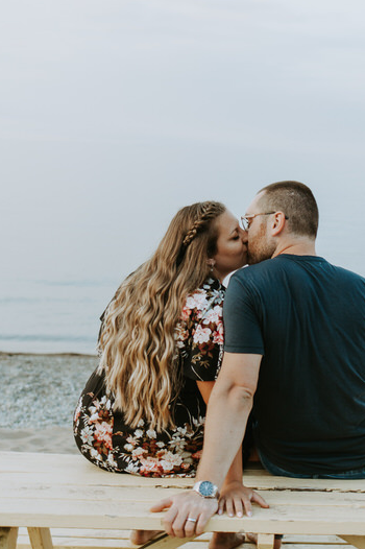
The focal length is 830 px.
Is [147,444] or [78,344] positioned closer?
[147,444]

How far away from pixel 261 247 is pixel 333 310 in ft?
1.40

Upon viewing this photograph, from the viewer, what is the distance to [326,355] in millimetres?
2894

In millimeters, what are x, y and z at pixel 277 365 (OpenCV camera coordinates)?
(333, 319, 2896)

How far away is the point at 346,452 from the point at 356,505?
0.39m

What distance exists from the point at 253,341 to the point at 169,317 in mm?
338

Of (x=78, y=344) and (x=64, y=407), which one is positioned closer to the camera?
(x=64, y=407)

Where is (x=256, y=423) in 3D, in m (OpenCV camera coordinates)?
(0.28, 0.57, 3.18)

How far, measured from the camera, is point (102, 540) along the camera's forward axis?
11.5 feet

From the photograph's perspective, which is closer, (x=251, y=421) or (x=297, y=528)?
(x=297, y=528)

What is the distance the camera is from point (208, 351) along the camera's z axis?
2.95 m

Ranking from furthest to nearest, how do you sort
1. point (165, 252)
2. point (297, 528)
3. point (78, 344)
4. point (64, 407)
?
point (78, 344), point (64, 407), point (165, 252), point (297, 528)

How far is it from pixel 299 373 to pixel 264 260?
0.46m

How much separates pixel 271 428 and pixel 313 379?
278mm

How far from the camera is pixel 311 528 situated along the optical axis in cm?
254

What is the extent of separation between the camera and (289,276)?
288 cm

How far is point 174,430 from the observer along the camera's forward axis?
3108 mm

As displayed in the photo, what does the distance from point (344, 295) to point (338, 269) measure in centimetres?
11

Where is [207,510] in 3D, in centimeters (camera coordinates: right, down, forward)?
(8, 74, 263)

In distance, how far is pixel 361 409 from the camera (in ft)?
9.75

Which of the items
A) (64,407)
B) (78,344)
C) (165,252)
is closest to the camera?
(165,252)

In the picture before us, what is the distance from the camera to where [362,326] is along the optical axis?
2.91 m

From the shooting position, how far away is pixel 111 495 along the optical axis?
2.81 m
